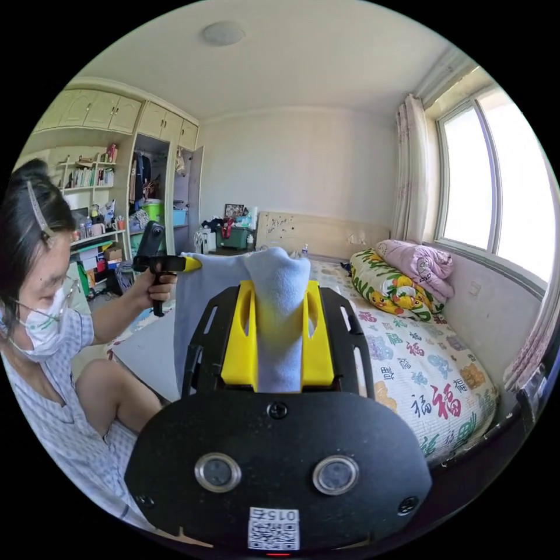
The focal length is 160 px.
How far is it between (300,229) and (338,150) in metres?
1.62

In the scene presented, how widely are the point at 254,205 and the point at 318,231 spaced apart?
128.4 centimetres

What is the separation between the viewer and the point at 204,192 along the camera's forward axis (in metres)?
2.89

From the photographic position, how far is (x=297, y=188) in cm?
257.9

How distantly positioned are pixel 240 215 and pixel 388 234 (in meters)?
2.75

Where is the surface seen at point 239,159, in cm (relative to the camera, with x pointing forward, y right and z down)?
(255.1, -81.1, -242.2)

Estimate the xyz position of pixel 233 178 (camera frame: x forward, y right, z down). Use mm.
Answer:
(2709, -929, -2070)

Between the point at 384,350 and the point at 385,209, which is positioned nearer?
the point at 384,350

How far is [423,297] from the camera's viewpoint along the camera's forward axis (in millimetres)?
1093

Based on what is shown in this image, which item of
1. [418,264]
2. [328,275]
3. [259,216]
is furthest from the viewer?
[259,216]

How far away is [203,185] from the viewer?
111.85 inches

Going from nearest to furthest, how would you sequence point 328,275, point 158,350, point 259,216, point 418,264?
point 158,350, point 418,264, point 328,275, point 259,216

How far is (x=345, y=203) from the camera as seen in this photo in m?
2.50

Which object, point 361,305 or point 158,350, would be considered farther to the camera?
point 361,305

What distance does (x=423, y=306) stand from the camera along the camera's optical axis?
108.7 cm

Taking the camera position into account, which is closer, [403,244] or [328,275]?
[403,244]

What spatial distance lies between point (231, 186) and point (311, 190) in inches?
59.48

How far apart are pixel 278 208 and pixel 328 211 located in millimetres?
874

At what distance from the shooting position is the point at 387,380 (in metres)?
0.62

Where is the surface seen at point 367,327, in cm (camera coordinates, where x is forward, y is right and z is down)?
(102.3, 58.3, 27.8)

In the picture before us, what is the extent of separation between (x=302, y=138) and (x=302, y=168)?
0.61 metres

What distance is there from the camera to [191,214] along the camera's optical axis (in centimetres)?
311.2

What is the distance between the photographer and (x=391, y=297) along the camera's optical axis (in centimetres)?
117.5
